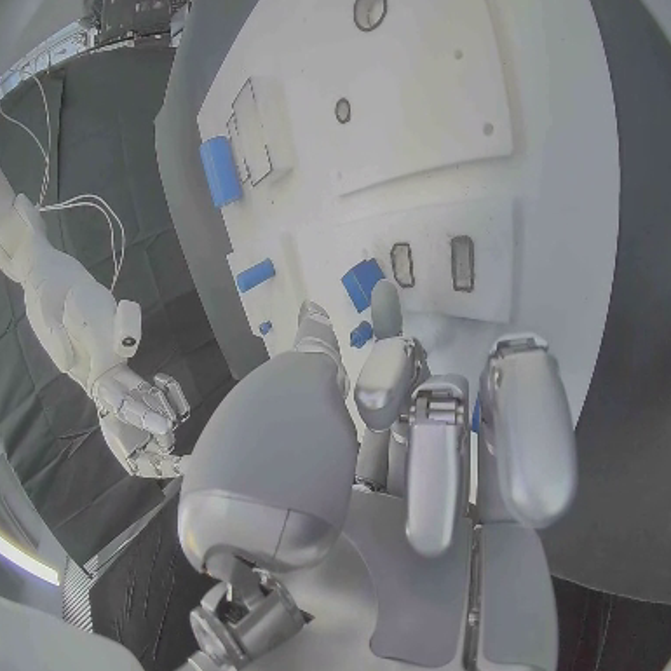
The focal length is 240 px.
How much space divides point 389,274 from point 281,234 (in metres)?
0.114

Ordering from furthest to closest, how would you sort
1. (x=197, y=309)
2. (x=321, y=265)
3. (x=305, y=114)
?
(x=197, y=309) > (x=321, y=265) > (x=305, y=114)

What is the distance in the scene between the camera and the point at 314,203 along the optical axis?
0.174 metres

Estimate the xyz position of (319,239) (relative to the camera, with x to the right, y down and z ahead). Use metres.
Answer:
(-0.013, -0.062, 0.186)

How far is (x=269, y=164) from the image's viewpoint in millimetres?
162

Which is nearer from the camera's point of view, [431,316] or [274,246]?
[431,316]

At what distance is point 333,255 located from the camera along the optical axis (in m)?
0.182

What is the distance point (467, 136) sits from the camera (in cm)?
8.3

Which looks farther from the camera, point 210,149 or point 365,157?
point 210,149

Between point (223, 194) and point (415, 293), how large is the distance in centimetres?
21.7

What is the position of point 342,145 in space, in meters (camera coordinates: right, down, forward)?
(0.003, -0.095, 0.131)

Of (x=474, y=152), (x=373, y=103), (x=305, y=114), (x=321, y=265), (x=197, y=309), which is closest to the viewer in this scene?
(x=474, y=152)

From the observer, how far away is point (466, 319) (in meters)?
0.127

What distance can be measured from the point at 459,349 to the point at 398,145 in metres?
0.103

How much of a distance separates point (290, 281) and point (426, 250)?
13.8 centimetres

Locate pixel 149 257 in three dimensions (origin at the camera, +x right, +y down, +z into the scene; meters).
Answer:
(-0.806, -0.283, 0.833)

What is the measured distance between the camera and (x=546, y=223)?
0.077 m

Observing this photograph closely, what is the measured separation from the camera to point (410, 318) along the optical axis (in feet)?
0.517

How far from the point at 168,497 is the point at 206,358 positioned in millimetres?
632

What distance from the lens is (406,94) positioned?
92mm

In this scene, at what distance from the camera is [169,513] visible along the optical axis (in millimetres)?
835

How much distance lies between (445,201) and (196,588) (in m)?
1.029

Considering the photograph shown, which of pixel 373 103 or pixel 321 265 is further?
pixel 321 265
